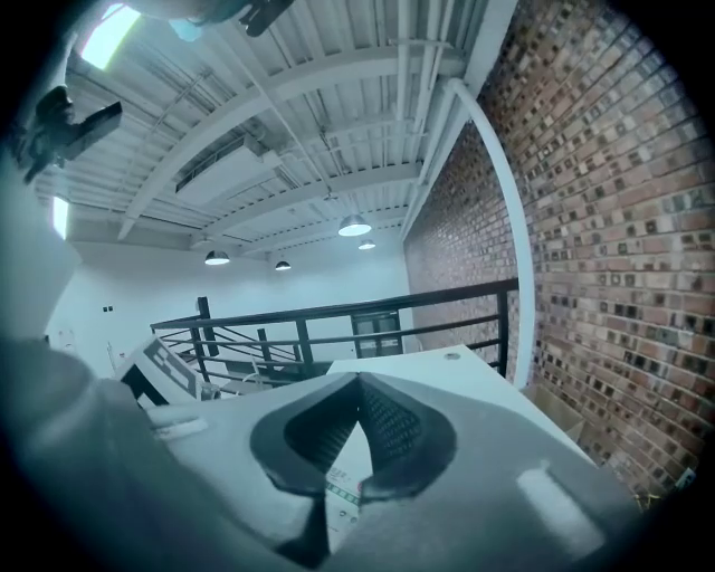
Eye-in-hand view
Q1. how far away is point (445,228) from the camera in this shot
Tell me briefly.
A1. Its depth is about 219 cm.

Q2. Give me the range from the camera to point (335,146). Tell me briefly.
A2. Roughly 196 cm from the viewpoint.

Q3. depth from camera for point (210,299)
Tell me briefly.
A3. Approximately 381 cm.

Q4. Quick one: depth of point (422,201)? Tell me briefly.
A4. Somewhere near 294 cm.

